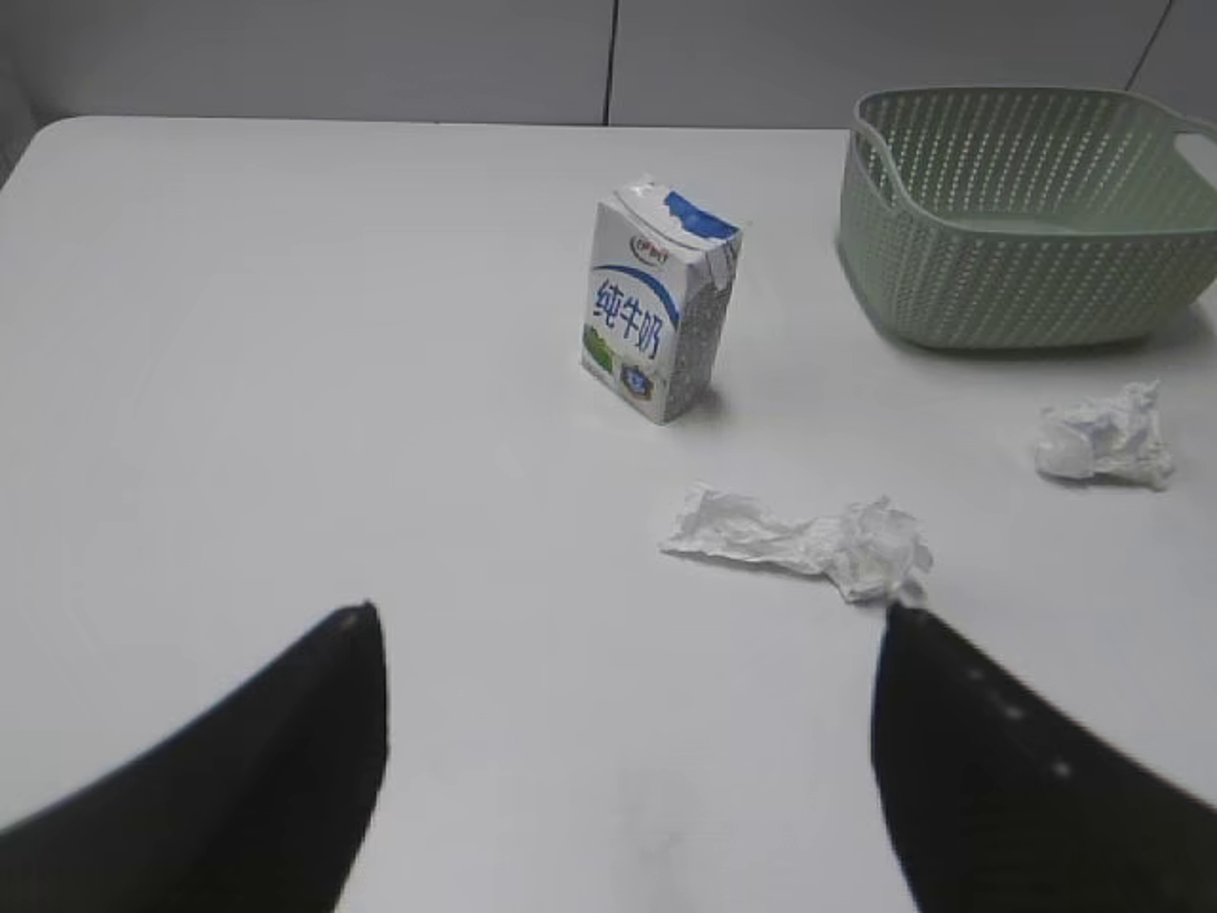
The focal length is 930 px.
* **object width the carton (mm):** 62
* **more distant: the basket or the carton:** basket
